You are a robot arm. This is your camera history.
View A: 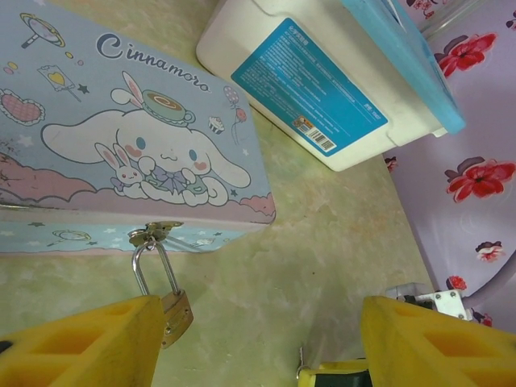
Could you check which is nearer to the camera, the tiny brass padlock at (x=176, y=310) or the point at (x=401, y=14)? the tiny brass padlock at (x=176, y=310)
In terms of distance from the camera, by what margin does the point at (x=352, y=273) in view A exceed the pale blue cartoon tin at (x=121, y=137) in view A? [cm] 23.8 cm
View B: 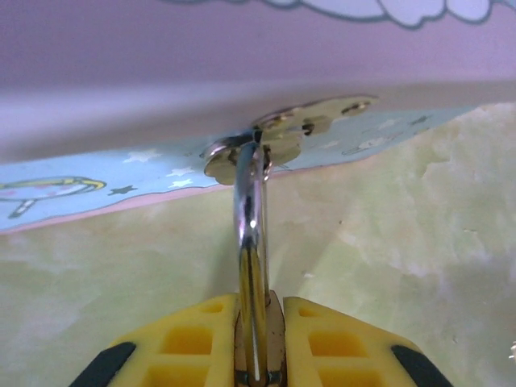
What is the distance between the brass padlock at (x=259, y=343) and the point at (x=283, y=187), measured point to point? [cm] 6.4 cm
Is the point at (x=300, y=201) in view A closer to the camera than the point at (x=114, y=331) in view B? no
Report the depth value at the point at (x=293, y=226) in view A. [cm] 37.0 cm
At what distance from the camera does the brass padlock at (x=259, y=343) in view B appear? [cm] 6.7 cm
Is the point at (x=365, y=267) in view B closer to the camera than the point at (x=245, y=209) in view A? yes
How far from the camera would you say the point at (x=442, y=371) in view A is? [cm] 5.5 cm
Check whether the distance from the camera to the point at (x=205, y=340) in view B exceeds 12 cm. no
